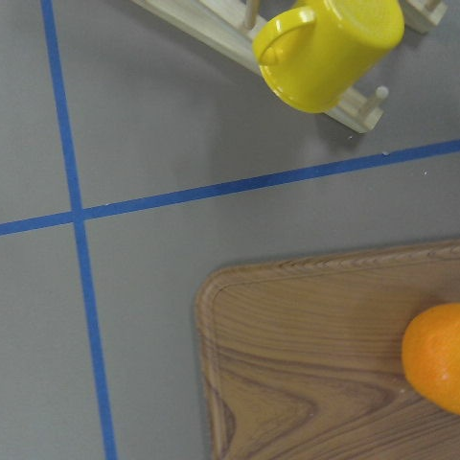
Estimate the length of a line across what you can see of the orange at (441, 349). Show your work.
Actual size ~ 7.1 cm
Edges: (441, 305), (441, 407)
Apparent size = 407 - 305 = 102 px
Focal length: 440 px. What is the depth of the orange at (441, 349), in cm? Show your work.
Distance from the camera = focal length * actual size / apparent size = 440 * 7.1 / 102 = 30.6 cm
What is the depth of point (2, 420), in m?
0.38
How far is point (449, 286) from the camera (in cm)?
34.9
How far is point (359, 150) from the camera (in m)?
0.38
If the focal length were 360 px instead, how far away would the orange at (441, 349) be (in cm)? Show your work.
Distance from the camera = focal length * actual size / apparent size = 360 * 7.1 / 102 = 25.1 cm
